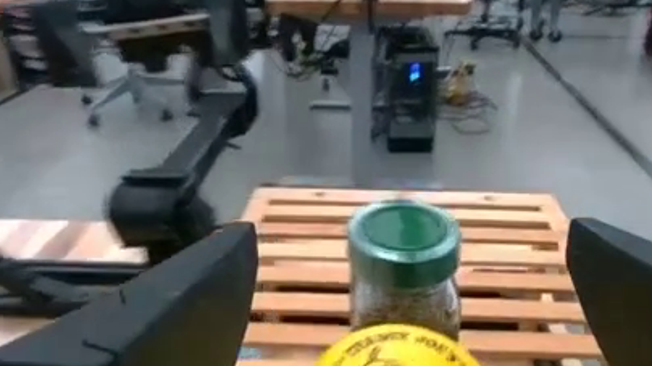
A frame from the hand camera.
From the viewpoint of this photo, point [415, 103] is 2583 mm away.
The estimated depth of point [170, 245] from the camera is 526 mm.
The range from the camera to point [397, 137] is 2666 mm.
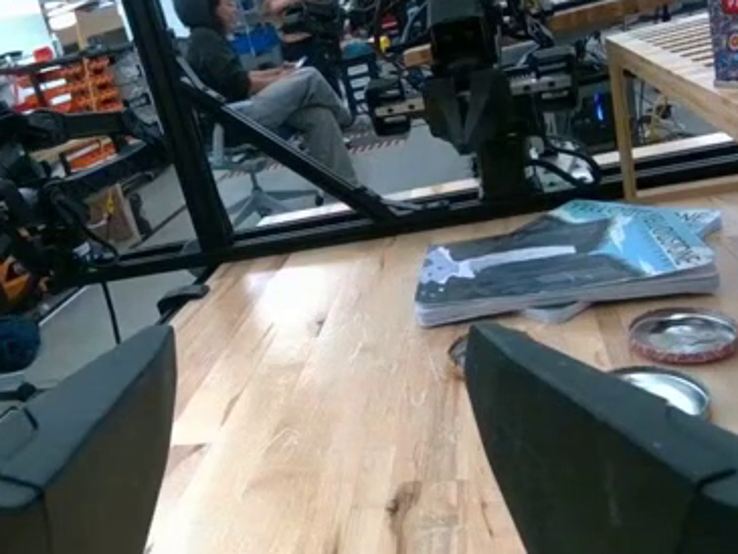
From the viewpoint of this photo, point [332, 17] is 2459 mm away.
The estimated depth of point [259, 510] from the camera is 383 mm.
The range from the camera to point [94, 267] is 888 mm.
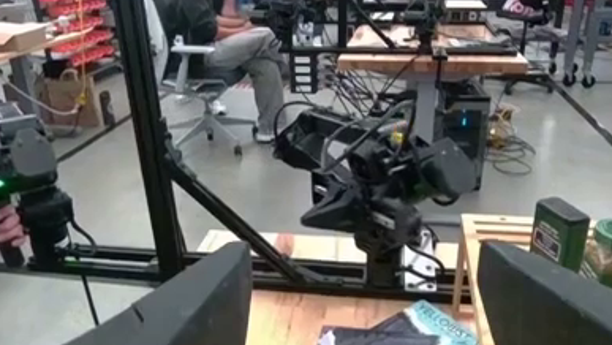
From the viewpoint of this photo, point [141, 111] is 775 mm away.
The estimated depth of point [45, 290] from the camera is 2136 mm.
The range from the camera to point [508, 195] is 2894 mm.
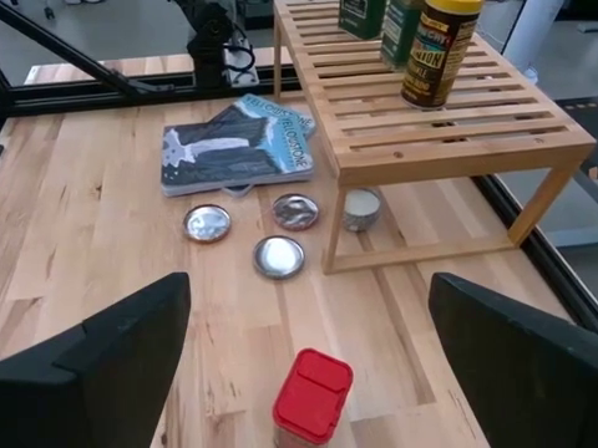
From the viewpoint of this photo, point [477, 196] is 584 mm away.
The estimated depth of point [275, 248] from the camera is 497 mm.
The range from the camera to point [516, 146] is 390 mm.
